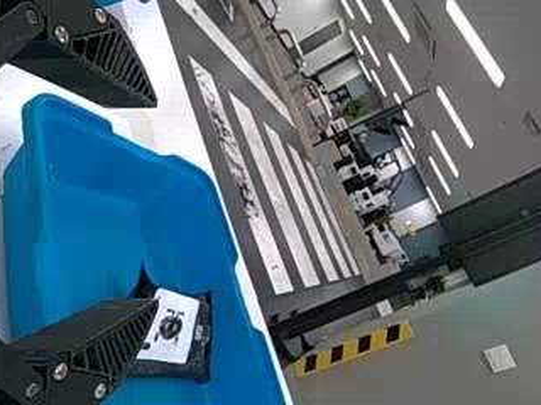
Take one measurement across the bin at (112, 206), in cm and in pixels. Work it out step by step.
True size ≈ 22.5 cm
Opposite edges: (8, 256), (234, 246)
Apparent size = √((234 − 8)² + (256 − 246)²) = 226 px
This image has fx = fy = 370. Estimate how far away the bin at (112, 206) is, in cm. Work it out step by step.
Depth = focal length × true size / apparent size = 370 × 22.5 / 226 = 36.8 cm
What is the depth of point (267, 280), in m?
2.66
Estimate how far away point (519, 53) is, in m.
3.47
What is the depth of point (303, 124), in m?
7.34
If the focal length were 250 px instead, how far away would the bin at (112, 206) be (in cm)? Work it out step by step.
Depth = focal length × true size / apparent size = 250 × 22.5 / 226 = 24.9 cm
